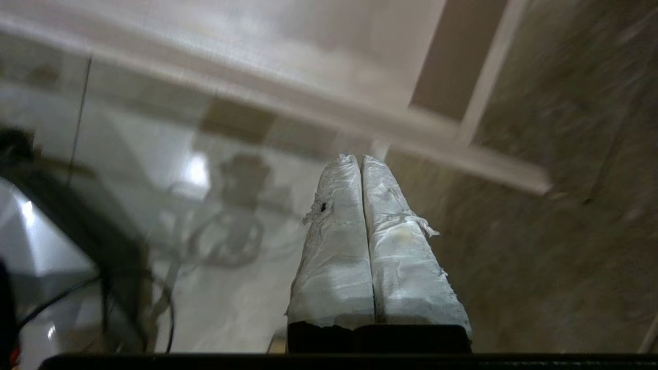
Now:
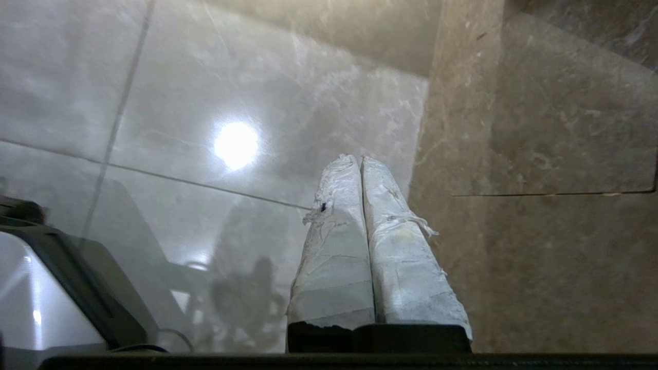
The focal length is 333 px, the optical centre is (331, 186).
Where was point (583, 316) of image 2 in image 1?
[502, 291]
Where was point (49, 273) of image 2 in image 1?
[39, 211]
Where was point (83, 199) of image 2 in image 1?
[67, 123]
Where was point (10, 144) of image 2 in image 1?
out of view
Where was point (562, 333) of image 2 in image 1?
[483, 300]
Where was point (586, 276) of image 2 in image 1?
[514, 259]
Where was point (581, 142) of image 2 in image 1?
[548, 135]
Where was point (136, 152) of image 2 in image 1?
[117, 78]
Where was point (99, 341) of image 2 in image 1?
[92, 265]
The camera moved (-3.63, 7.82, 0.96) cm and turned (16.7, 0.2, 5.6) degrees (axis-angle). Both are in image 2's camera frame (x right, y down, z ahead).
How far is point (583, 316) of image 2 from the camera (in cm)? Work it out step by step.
Match in image 1: (502, 291)
Lens distortion: small
With the camera's turn undone = (502, 291) rotated by (-16.7, -0.2, -5.6) degrees = (541, 391)
Parallax in y = 391 - 316 = 75 px
Pixels from centre = 391 - 186 = 205 px
Depth = (focal length * move down - pixels from centre * move ahead) / parallax = (333 * 7.82 - 205 * 0.96) / 75 = (2604.06 - 196.8) / 75 = 2407.26 / 75 = 32.1 cm
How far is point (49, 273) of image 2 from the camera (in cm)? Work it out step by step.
Match in image 1: (39, 211)
Lens distortion: small
With the camera's turn undone = (39, 211) rotated by (-16.7, -0.2, -5.6) degrees = (22, 346)
Parallax in y = 346 - 273 = 73 px
Pixels from centre = 346 - 186 = 160 px
Depth = (focal length * move down - pixels from centre * move ahead) / parallax = (333 * 7.82 - 160 * 0.96) / 73 = (2604.06 - 153.6) / 73 = 2450.46 / 73 = 33.6 cm
